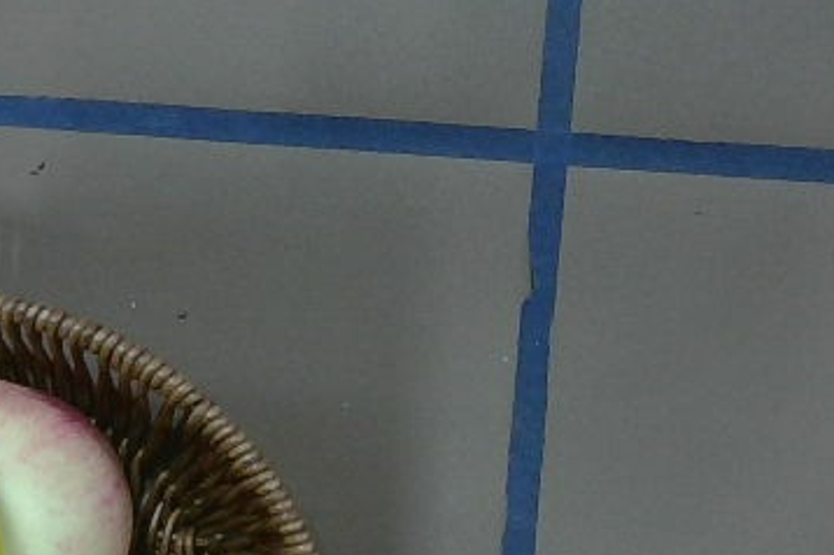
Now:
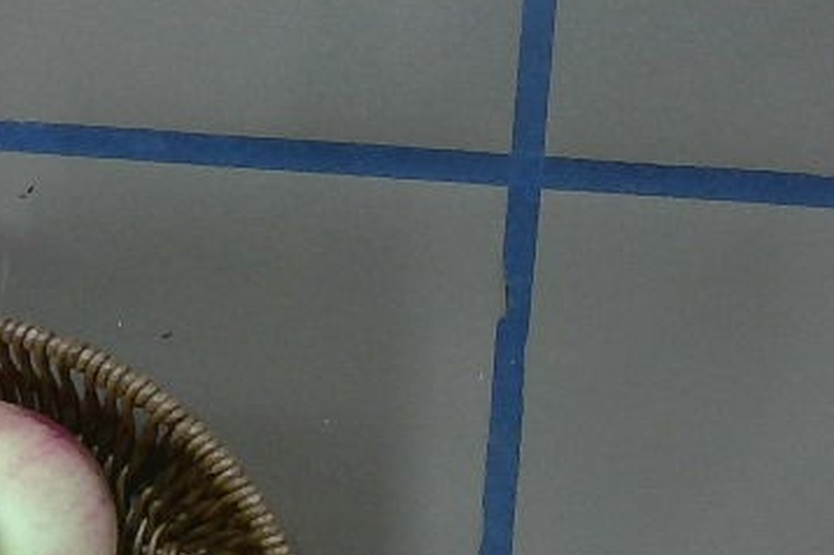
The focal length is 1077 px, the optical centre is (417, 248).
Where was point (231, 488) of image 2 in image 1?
[249, 473]
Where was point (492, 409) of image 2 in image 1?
[516, 392]
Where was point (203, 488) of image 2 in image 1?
[221, 473]
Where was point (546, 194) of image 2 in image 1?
[573, 172]
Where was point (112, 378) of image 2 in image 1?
[127, 360]
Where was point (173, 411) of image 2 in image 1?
[189, 394]
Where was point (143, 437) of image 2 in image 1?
[158, 420]
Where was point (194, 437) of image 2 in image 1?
[211, 421]
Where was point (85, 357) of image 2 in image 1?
[98, 339]
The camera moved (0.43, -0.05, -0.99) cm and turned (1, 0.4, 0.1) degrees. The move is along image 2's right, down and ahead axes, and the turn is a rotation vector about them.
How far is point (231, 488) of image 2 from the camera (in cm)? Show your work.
Match in image 1: (249, 473)
Lens distortion: small
Corrected for the turn = (249, 473) rotated by (-1, -0.4, -0.1) degrees = (241, 493)
Shift in x = 241 - 231 = 10 px
Pixels from centre = 241 - 417 = -176 px
Depth = (focal length × move right - pixels from centre × move ahead) / shift = (1077 × 0.43 - (-176) × (-0.99)) / 10 = (463.11 - 174.24) / 10 = 288.87 / 10 = 28.9 cm
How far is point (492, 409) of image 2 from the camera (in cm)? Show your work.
Match in image 1: (516, 392)
Lens distortion: small
Corrected for the turn = (516, 392) rotated by (-1, -0.4, -0.1) degrees = (509, 411)
Shift in x = 509 - 492 = 17 px
Pixels from centre = 509 - 417 = 92 px
Depth = (focal length × move right - pixels from centre × move ahead) / shift = (1077 × 0.43 - 92 × (-0.99)) / 17 = (463.11 - (-91.08)) / 17 = 554.19 / 17 = 32.6 cm
